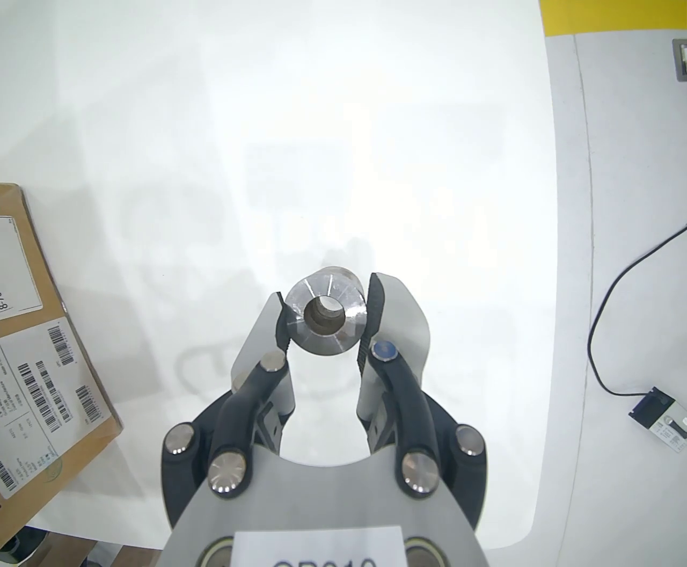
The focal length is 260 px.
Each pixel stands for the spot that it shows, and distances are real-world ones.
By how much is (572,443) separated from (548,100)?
1.265 m

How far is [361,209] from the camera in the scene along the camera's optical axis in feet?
0.561

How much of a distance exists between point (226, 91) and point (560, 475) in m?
1.489

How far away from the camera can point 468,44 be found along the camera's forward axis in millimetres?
139

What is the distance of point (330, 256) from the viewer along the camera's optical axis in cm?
18.1

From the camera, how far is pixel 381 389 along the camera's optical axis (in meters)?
0.083

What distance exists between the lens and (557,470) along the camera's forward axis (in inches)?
36.84

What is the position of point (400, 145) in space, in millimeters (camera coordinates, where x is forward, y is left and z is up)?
(158, -41, 91)

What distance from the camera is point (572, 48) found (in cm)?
57.7

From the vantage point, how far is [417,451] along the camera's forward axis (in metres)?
0.062

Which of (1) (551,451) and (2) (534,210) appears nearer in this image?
(2) (534,210)

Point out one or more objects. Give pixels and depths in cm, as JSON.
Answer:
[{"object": "short hollow silver metal cylinder", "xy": [307, 302], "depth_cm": 11.5}]

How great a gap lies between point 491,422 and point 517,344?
0.226 feet

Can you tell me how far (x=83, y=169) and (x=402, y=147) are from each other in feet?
0.756

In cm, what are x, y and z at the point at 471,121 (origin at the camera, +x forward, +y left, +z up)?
(15.0, -8.4, 10.4)

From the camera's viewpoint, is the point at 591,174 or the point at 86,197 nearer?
the point at 86,197

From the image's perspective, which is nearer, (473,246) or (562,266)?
(473,246)

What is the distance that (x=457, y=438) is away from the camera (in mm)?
69
